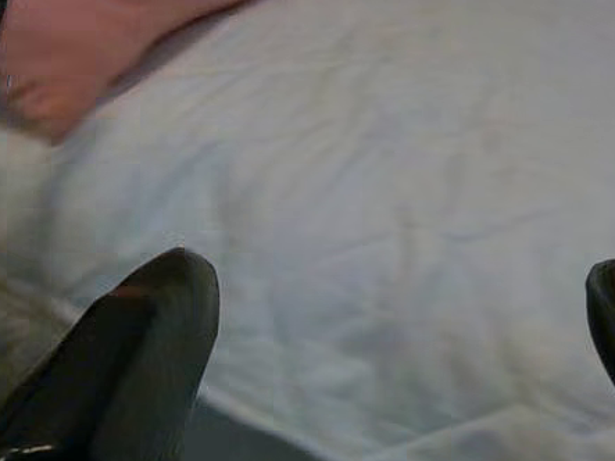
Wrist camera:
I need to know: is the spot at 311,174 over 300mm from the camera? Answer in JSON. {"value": true}
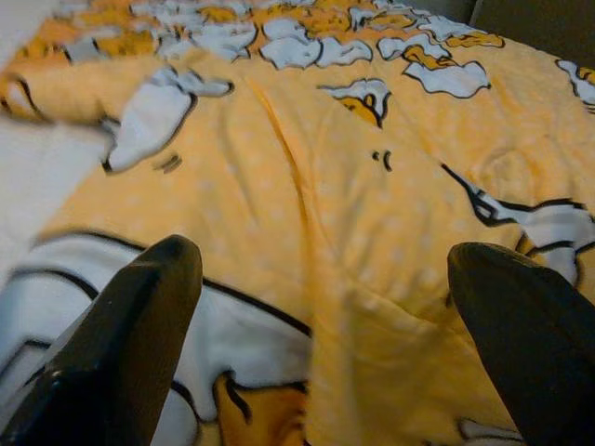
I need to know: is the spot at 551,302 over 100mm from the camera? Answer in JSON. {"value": false}
